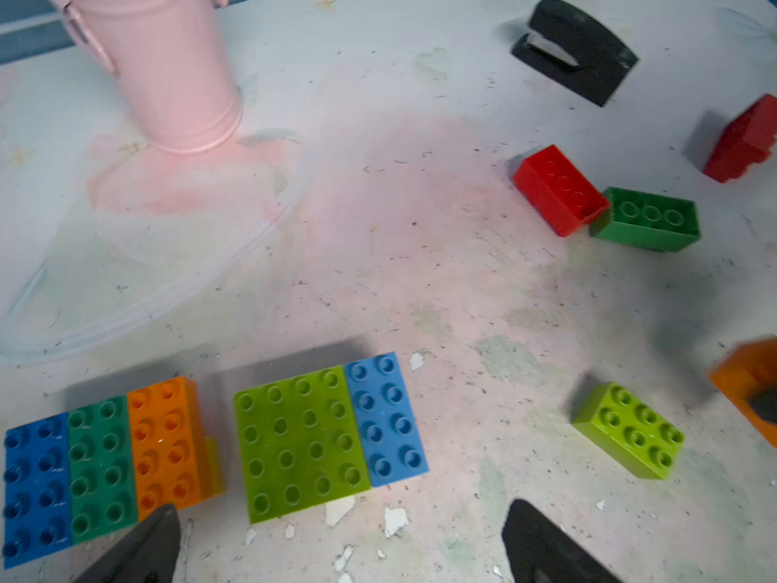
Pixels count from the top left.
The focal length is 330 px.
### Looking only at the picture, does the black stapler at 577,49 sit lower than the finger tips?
No.

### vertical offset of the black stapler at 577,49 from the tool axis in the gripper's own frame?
About 0.152 meters up.

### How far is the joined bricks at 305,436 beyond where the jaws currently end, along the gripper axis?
Close to 0.070 meters.

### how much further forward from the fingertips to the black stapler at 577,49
Around 0.292 meters to go.

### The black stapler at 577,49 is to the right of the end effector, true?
yes

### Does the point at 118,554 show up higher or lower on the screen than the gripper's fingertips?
The point at 118,554 is lower in the 2D image.

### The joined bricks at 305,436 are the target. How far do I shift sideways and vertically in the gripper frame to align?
It's 0.020 meters to the left and 0.046 meters down in the gripper's frame.

